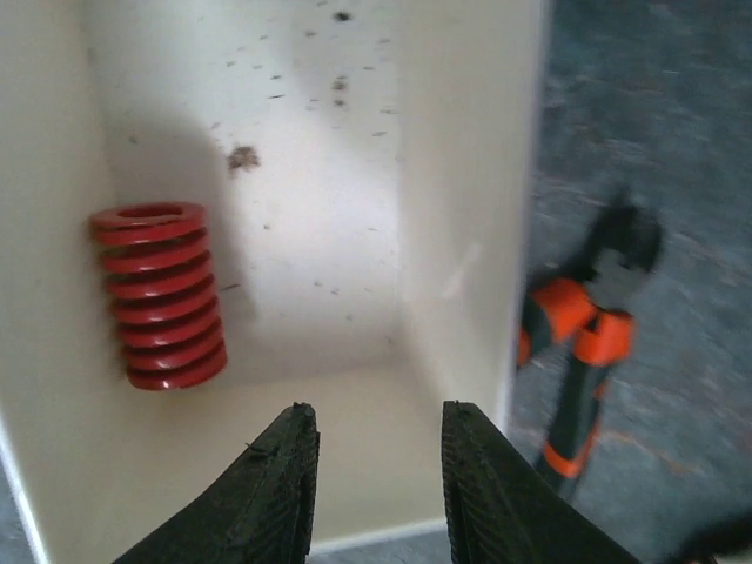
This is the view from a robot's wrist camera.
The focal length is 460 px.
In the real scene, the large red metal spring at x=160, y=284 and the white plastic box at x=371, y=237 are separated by 3 in, point to point.
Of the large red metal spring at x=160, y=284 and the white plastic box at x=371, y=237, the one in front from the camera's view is the large red metal spring.
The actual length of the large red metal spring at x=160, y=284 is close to 2 in.
